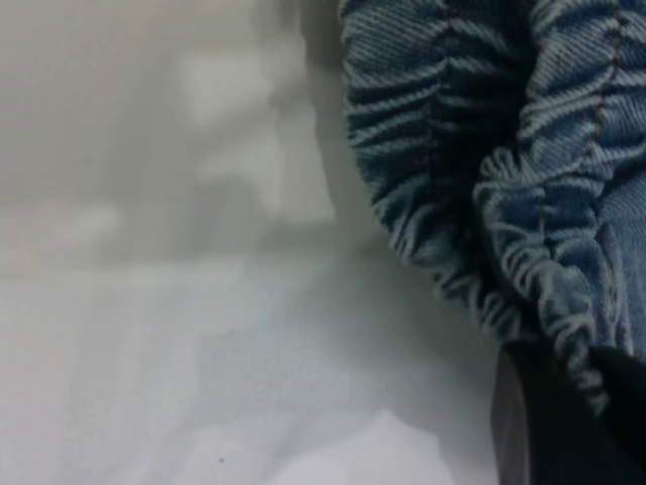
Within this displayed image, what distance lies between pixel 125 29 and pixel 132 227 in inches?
1.75

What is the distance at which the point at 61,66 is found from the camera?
0.439 feet

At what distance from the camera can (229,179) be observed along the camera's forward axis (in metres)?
0.153

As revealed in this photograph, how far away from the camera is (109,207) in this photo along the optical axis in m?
0.145

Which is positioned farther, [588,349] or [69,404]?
[69,404]

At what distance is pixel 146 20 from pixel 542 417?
0.374ft

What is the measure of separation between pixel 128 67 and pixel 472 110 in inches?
3.00

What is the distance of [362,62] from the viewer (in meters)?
0.128

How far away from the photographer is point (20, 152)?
13.5 cm

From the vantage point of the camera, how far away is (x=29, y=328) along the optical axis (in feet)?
0.477

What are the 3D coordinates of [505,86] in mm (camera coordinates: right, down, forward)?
(36, -34, 129)

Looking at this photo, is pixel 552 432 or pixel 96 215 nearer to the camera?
pixel 552 432

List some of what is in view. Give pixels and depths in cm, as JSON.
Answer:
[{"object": "waistband", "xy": [453, 182], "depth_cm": 13.4}]

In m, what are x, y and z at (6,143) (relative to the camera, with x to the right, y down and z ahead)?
(-0.069, -0.023, 0.133)

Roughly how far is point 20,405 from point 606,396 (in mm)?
129

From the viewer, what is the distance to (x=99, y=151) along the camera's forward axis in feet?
0.461

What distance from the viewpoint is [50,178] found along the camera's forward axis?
0.138 metres
